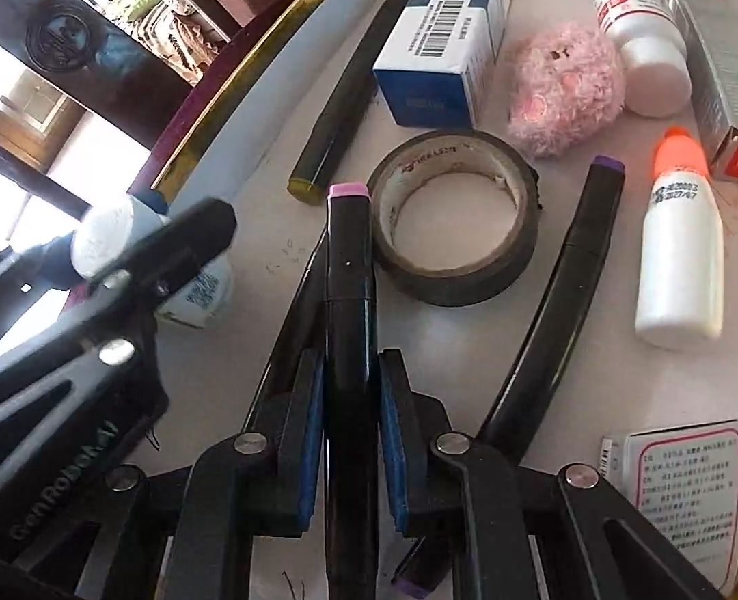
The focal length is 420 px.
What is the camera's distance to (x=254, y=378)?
150mm

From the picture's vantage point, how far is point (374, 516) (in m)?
0.106

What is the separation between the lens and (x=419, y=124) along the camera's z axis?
0.503ft

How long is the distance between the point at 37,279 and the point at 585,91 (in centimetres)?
18.8

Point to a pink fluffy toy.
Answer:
(564, 83)

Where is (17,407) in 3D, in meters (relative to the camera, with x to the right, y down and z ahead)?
(-0.066, 0.023, 0.058)

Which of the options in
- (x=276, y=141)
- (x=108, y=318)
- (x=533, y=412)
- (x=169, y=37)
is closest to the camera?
(x=108, y=318)

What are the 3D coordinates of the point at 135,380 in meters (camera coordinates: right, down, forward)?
(-0.043, 0.016, 0.069)

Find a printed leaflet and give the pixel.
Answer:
(684, 500)

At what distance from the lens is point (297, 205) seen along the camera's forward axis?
0.549 feet

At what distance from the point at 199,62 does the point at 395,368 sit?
5.290 ft

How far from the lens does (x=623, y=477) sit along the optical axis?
0.073 meters

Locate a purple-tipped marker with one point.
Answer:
(568, 275)

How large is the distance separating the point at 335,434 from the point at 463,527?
0.175 ft

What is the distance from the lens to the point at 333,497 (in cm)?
10.5

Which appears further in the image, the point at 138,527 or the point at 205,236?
the point at 205,236

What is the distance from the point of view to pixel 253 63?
0.517ft

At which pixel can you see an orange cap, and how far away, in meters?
(679, 154), 0.099 meters

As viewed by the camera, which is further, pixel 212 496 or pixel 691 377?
pixel 691 377

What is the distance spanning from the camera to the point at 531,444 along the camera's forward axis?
0.364 ft

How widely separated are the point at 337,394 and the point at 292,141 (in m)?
0.123
